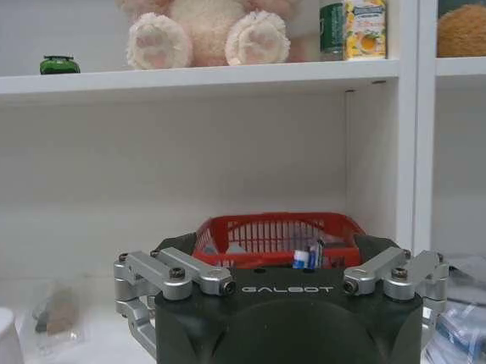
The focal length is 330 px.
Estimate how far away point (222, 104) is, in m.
0.585
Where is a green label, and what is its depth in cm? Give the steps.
Pixel: (330, 13)
Edge pixels: (331, 4), (332, 47)
Size in pixels = sqrt((332 - 331)^2 + (47 - 4)^2) = 43 px
True size ≈ 5.4 cm
Distance from the camera = focal length * true size / size in pixels = 330 * 5.4 / 43 = 41.4 cm
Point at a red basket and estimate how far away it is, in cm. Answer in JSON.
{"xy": [270, 237], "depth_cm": 60.5}
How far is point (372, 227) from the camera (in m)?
0.453
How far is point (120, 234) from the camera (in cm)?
62.3
